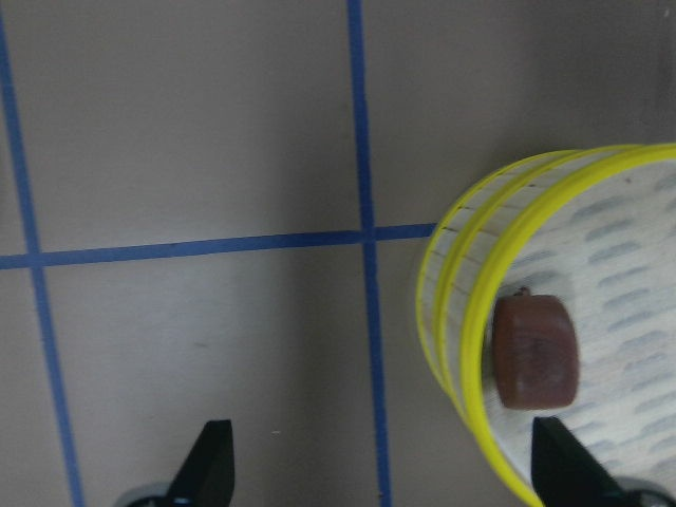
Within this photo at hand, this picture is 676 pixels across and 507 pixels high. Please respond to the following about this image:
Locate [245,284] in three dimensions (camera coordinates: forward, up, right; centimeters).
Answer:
(36.1, -2.4, -7.2)

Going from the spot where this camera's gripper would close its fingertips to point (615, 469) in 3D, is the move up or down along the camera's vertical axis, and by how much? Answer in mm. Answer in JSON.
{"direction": "down", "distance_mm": 75}

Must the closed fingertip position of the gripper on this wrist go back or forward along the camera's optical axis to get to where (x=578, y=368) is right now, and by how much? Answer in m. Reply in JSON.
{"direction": "forward", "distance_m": 0.094}

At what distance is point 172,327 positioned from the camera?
0.363 m

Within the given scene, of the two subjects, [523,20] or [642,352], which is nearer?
[642,352]

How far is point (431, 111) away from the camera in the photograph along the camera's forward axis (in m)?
0.348

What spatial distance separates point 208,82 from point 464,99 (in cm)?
18.0

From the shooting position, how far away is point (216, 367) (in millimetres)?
369

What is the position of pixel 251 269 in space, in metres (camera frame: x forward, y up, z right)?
(0.360, -0.013, -0.067)

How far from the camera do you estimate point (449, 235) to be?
12.66 inches

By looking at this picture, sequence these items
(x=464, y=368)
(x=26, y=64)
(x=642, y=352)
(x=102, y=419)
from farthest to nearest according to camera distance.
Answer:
(x=102, y=419), (x=26, y=64), (x=642, y=352), (x=464, y=368)

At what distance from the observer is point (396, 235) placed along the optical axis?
0.360m

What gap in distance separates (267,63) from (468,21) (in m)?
0.143

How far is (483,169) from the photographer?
13.98 inches

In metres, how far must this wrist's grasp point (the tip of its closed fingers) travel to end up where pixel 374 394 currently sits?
0.223

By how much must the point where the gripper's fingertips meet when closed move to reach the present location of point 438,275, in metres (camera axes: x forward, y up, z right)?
(0.152, 0.044, 0.050)

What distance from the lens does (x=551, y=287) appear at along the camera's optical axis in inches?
11.03

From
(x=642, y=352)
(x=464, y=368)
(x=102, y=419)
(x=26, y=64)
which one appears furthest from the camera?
(x=102, y=419)

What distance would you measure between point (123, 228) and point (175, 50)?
13.0cm

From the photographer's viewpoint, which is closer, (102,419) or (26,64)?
(26,64)

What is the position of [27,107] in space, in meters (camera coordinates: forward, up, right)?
(0.336, 0.101, -0.218)

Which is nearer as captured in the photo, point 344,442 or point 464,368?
point 464,368

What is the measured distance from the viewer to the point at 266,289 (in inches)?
14.25

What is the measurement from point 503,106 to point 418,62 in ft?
0.223

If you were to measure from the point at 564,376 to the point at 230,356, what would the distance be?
0.758ft

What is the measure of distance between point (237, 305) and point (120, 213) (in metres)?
0.106

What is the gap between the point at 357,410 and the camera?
1.242 feet
